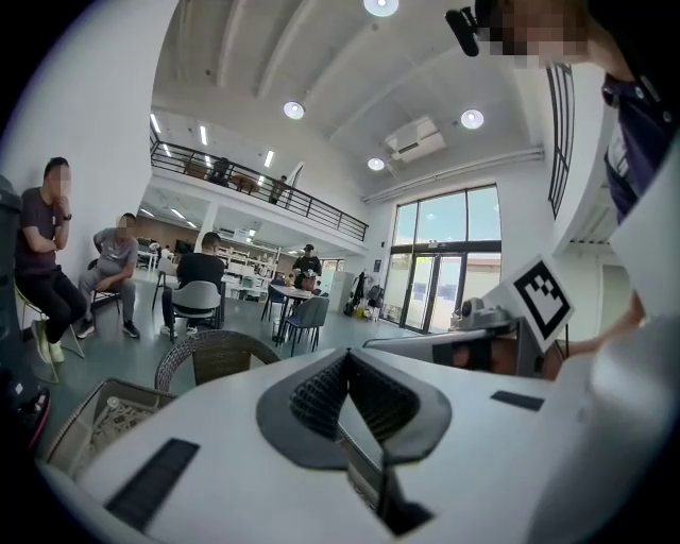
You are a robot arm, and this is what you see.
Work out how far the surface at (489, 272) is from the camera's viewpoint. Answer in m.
3.083
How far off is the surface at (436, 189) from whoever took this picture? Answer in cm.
414.1
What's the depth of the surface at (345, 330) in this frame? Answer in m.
3.642
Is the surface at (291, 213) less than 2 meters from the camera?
No
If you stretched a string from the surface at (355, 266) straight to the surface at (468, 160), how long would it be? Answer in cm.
517.1
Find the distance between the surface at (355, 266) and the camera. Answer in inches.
253.4
